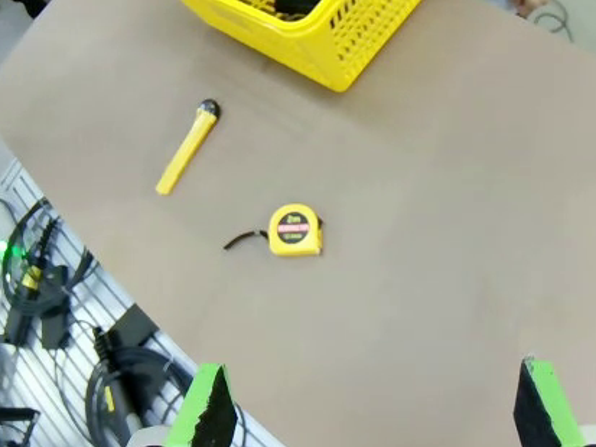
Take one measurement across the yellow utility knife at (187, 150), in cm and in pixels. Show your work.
Actual size: about 13.9 cm
Edges: (165, 193), (214, 102)
Size in pixels = sqrt((214 - 165)^2 + (193 - 102)^2) = 103 px
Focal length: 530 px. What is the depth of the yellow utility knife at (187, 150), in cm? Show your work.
Distance from the camera = focal length * actual size / size in pixels = 530 * 13.9 / 103 = 71.5 cm
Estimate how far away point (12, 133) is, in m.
0.793
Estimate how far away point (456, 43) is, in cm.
64.7
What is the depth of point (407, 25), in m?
0.671
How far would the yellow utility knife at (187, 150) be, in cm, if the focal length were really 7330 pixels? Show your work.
Distance from the camera = focal length * actual size / size in pixels = 7330 * 13.9 / 103 = 989.2 cm
